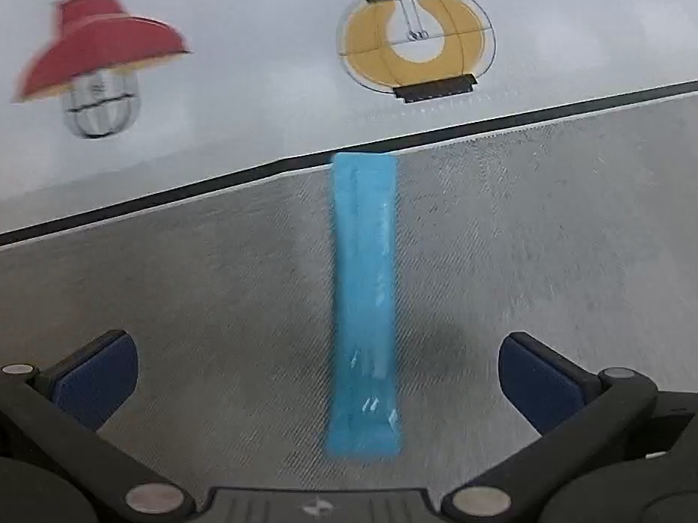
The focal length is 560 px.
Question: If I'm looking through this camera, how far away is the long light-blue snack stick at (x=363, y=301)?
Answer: Somewhere near 19 centimeters.

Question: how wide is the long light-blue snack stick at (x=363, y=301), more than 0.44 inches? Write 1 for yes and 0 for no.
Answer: 1

